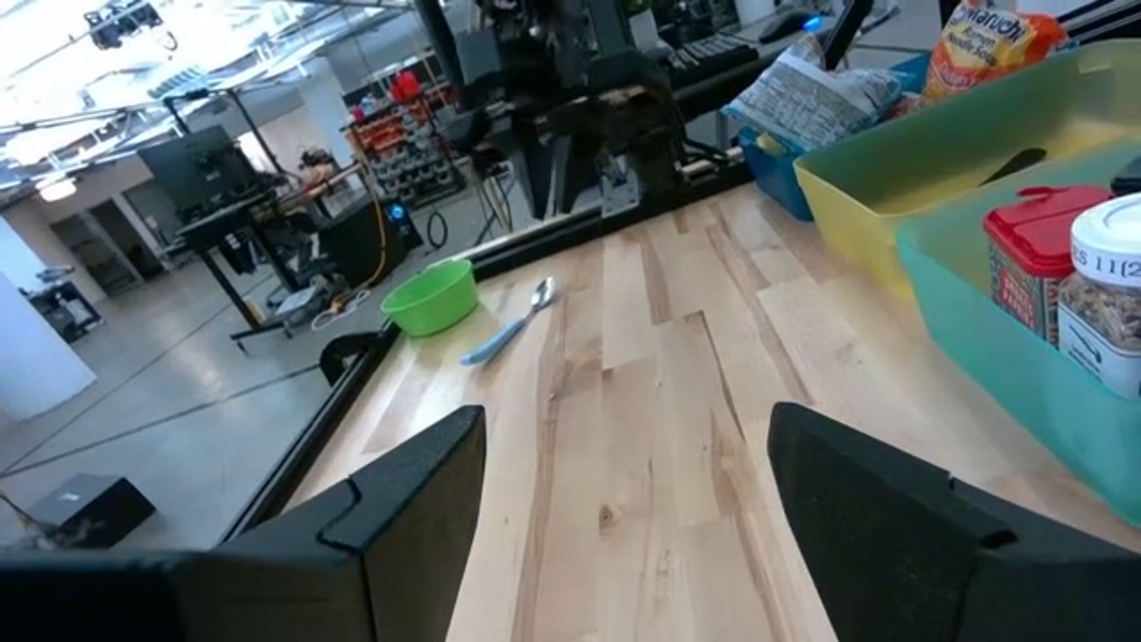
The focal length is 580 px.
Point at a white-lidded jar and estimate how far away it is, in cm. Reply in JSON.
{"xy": [1109, 286], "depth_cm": 18.2}
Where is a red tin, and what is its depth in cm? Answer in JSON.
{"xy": [1038, 250], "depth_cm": 23.6}
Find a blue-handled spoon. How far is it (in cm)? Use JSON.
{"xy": [510, 330], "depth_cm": 59.2}
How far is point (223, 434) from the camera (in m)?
3.158
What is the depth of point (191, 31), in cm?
451.6
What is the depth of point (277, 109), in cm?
468.3
